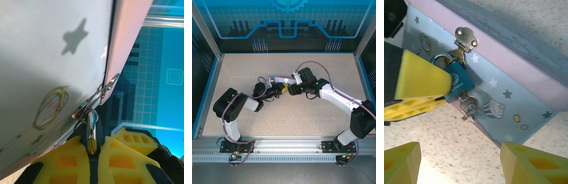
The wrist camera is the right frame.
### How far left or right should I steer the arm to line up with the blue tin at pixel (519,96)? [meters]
Right by 0.042 m

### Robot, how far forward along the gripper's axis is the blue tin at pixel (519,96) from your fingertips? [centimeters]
2.7 cm

